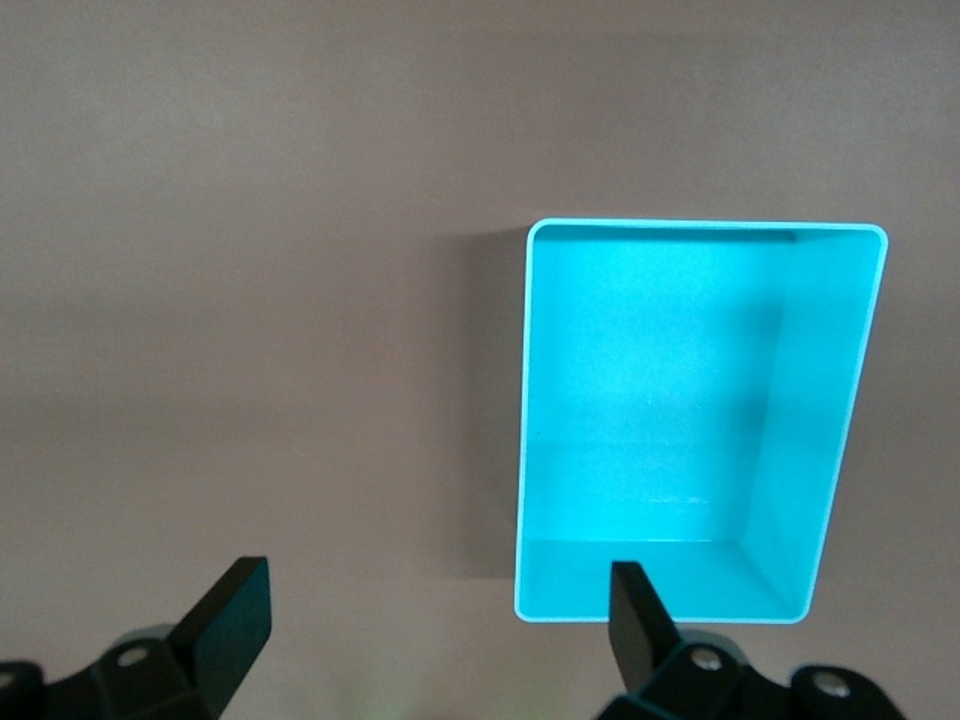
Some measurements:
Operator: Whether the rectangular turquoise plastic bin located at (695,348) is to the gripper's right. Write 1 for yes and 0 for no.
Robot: 1
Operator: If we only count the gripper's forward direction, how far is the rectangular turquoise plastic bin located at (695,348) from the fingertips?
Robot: 34.3 cm
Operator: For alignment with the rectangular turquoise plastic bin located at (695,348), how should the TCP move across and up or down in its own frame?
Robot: right: 19.8 cm, up: 3.2 cm
